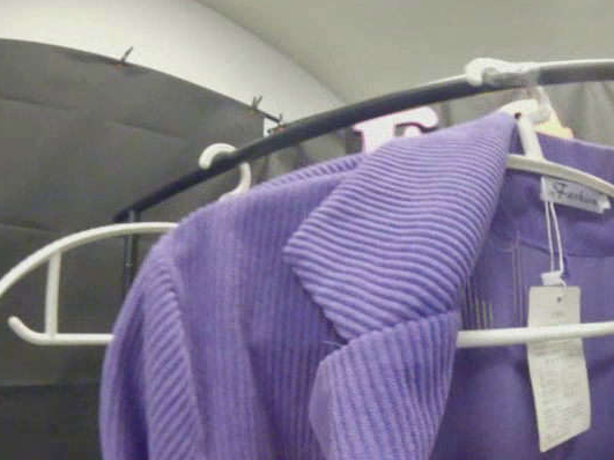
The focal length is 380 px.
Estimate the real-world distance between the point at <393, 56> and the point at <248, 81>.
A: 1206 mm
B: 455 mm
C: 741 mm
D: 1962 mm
A

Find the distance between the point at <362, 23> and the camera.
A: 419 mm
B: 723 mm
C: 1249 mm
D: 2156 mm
D

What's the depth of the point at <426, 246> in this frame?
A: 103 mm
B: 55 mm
A

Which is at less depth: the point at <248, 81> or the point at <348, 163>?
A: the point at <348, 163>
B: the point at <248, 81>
A

